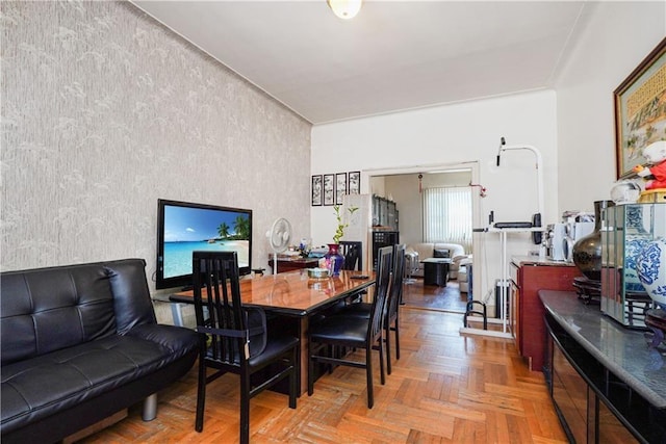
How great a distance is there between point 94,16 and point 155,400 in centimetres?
258

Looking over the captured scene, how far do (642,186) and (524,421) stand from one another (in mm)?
1490

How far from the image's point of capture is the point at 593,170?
8.53ft

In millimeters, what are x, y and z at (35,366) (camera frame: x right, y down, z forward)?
(-1329, 647, 1424)

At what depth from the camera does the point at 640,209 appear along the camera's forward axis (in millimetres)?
1220

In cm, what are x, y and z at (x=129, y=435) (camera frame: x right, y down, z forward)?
(-108, 113, 169)

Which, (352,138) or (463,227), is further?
(463,227)

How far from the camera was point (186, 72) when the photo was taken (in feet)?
9.58

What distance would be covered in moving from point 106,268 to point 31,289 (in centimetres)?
39

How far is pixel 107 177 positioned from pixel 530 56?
390 centimetres

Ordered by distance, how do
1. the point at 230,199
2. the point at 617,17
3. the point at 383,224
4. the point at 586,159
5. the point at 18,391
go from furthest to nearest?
the point at 383,224, the point at 230,199, the point at 586,159, the point at 617,17, the point at 18,391

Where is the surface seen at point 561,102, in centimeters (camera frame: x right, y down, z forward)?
(256, -134, 357)

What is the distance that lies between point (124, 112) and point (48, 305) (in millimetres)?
1453

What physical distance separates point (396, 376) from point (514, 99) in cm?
364

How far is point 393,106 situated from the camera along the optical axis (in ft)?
14.4

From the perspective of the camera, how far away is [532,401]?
2016 mm

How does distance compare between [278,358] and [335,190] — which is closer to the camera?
[278,358]

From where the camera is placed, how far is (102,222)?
2.25 m

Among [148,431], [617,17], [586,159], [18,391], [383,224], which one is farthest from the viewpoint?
[383,224]

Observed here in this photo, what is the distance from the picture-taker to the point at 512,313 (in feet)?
9.50

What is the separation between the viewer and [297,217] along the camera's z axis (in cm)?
474

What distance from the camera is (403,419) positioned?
72.2 inches
